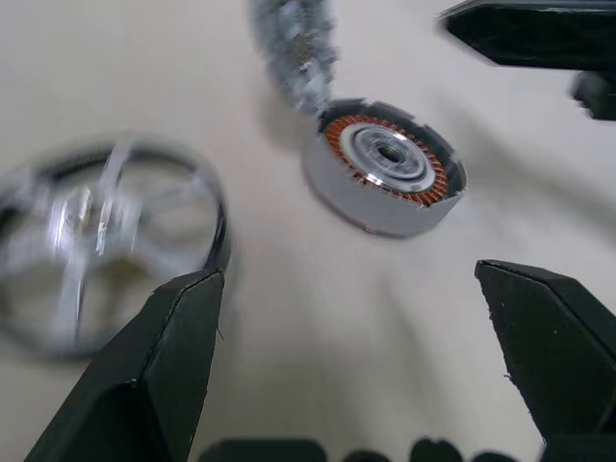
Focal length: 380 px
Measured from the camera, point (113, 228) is 12.2 cm away.
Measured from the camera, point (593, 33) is 14.1 cm away.
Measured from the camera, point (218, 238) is 13.7 cm away.
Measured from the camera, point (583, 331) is 6.5 cm away.
